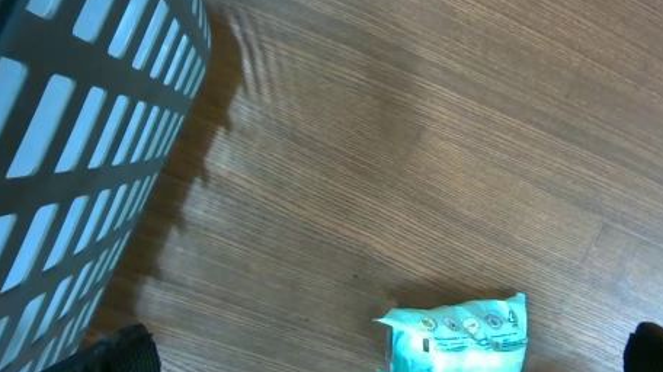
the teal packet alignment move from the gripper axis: right 4.1 cm; down 16.7 cm
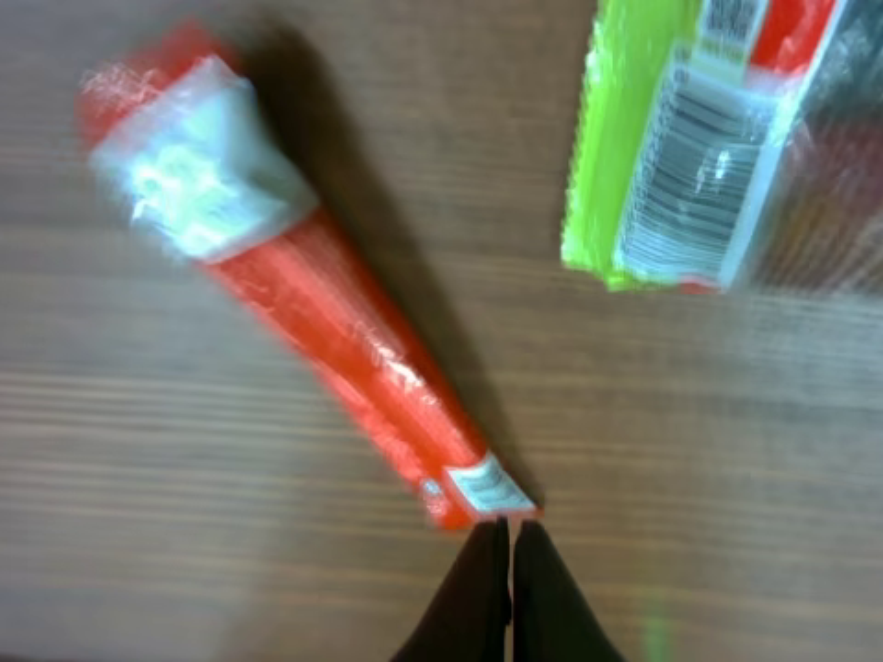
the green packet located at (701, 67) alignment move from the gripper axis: right 2.8 cm; up 7.0 cm
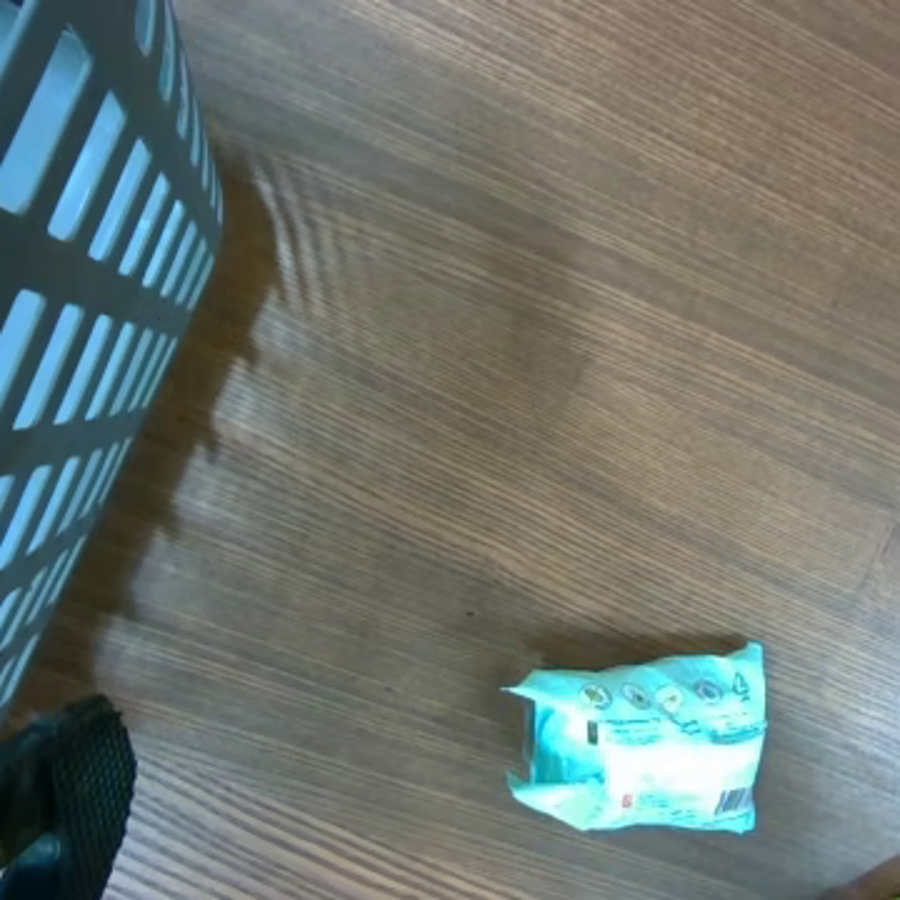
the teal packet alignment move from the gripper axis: right 4.1 cm; down 16.8 cm
